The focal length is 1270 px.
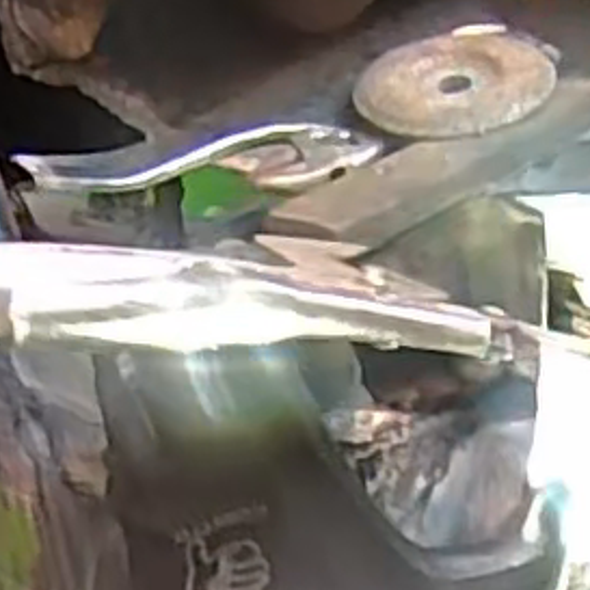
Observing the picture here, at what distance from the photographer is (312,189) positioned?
485 millimetres

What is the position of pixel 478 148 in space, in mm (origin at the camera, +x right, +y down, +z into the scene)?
(70, -56, 482)

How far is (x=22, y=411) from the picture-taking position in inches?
20.67

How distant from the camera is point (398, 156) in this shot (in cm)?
49.1

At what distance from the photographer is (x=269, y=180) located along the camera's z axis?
1.640 ft

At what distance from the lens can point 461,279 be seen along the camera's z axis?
374mm

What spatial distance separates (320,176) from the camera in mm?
492

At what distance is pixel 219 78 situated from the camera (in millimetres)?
576

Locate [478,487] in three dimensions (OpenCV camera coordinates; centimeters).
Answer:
(6.0, 6.3, 41.3)

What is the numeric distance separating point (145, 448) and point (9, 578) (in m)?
0.212

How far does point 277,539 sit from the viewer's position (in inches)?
14.60

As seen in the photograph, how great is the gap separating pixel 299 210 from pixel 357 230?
30 mm

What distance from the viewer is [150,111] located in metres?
0.559

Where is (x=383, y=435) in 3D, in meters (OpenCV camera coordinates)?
(0.028, 0.045, 0.405)

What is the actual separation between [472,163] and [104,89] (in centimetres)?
17.0
